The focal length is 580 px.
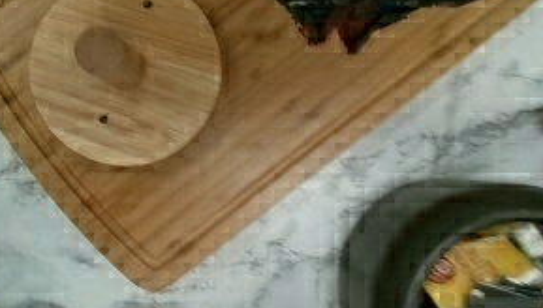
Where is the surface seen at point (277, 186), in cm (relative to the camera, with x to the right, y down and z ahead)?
(0.4, 2.5, 44.6)

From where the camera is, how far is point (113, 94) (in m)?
0.419

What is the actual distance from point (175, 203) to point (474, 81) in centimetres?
25.5

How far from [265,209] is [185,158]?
73mm

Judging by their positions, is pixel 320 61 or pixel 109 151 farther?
pixel 320 61

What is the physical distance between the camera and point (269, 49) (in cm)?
44.8

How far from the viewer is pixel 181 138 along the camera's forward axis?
42.0 centimetres

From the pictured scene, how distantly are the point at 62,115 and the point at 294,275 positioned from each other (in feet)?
0.708

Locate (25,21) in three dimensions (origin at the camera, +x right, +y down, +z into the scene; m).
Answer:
(-0.194, -0.104, 0.443)

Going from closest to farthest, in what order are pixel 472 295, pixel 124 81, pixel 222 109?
pixel 472 295, pixel 124 81, pixel 222 109

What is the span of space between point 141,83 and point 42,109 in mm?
77

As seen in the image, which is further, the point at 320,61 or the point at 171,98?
the point at 320,61

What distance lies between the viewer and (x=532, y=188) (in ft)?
1.113

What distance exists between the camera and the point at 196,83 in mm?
420

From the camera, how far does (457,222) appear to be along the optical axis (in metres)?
0.326

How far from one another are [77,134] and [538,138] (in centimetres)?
35.7

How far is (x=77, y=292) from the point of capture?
1.496 ft

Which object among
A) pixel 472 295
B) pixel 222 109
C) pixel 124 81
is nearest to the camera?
pixel 472 295

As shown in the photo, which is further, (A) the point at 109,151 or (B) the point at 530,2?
(B) the point at 530,2

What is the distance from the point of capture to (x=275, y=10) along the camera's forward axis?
1.473ft

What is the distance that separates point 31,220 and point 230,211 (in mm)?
162

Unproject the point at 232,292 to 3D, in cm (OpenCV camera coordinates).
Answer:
(-3.1, 10.9, 46.0)

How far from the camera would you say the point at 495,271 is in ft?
1.133
